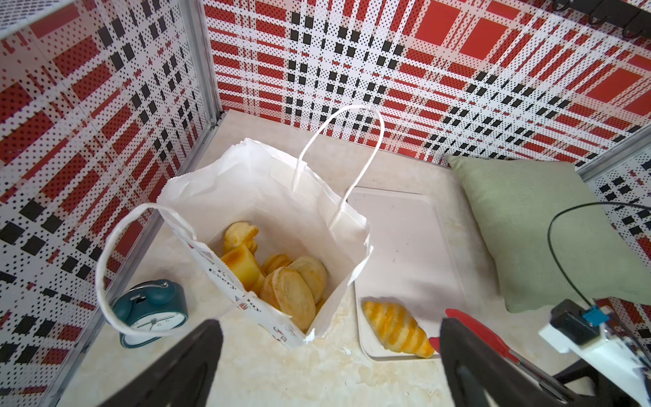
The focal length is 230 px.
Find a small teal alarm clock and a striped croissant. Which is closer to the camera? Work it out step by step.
Small teal alarm clock: at (152, 308), depth ~ 33.1 cm
Striped croissant: at (401, 335), depth ~ 41.9 cm
Compare the depths: 33.1 < 41.9
Answer: small teal alarm clock
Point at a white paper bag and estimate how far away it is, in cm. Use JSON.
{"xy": [258, 185], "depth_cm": 35.4}
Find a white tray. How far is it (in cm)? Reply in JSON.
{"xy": [408, 274], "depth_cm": 53.8}
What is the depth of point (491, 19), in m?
0.484
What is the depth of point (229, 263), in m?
0.347
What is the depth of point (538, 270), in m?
0.496
